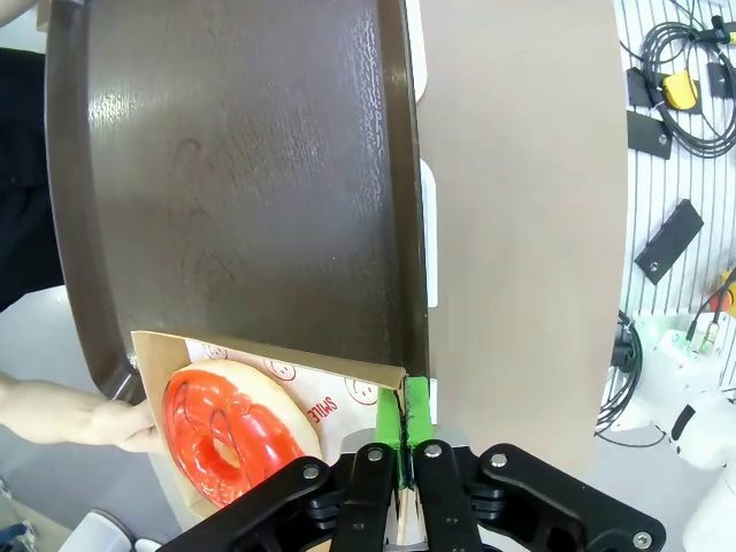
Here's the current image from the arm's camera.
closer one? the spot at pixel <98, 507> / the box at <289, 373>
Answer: The box at <289, 373>
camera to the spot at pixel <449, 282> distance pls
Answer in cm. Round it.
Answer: 49 centimeters
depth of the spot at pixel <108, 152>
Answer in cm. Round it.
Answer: 29 centimeters
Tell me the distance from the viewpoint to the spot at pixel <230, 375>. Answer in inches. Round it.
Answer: 6 inches
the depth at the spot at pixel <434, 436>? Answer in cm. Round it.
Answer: 11 centimeters
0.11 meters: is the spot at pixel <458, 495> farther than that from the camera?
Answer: No
